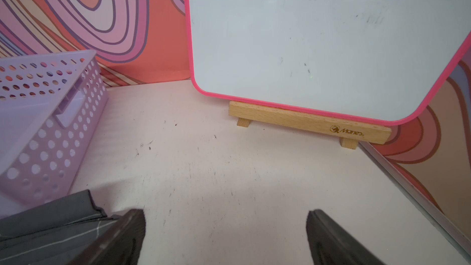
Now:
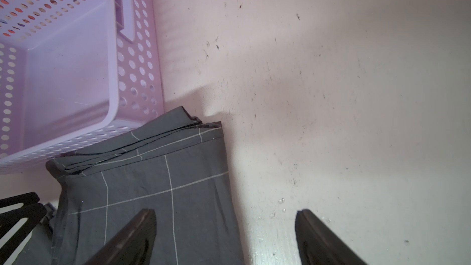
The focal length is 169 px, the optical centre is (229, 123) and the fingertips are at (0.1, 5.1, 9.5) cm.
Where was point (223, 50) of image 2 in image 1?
[154, 151]
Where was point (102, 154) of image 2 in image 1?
out of view
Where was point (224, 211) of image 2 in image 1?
out of view
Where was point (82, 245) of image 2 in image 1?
out of view
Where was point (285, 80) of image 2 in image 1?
[202, 179]
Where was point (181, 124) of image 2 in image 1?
[77, 217]
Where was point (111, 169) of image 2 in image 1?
out of view
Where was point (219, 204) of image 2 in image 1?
out of view
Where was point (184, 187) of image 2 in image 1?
out of view
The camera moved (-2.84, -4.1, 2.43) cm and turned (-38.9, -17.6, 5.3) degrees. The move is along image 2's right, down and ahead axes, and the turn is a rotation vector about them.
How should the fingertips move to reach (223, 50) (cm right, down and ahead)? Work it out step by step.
In image 1: (154, 151)
Lens distortion: small
With the camera's turn undone = (154, 151) rotated by (38.9, 17.6, -5.3) degrees = (204, 35)
Parallax in x = 204 − 223 = -19 px
Pixels from centre = 204 − 229 = -25 px
Depth = (focal length × move right − pixels from centre × move ahead) ÷ parallax = (169 × (-2.84) − (-25) × 2.43) ÷ (-19) = (-479.96 − (-60.75)) ÷ (-19) = -419.21 ÷ (-19) = 22.1 cm
Right of the camera ≈ -0.8 cm
Down from the camera ≈ -8.9 cm
Offset = (right, down, depth) − fingertips = (-0.8, -8.9, 22.1) − (0.1, 5.1, 9.5) = (-0.9, -14.0, 12.6) cm
Would the fingertips close on that exact spot? no
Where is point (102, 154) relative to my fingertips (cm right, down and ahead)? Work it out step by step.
In image 1: out of view, so can't triangulate
Estimated depth ≈ 20.9 cm
Right of the camera ≈ -15.8 cm
Down from the camera ≈ 3.6 cm
Offset = (right, down, depth) − fingertips = (-15.8, 3.6, 20.9) − (0.1, 5.1, 9.5) = (-15.9, -1.5, 11.4) cm
Would the fingertips close on that exact spot? no
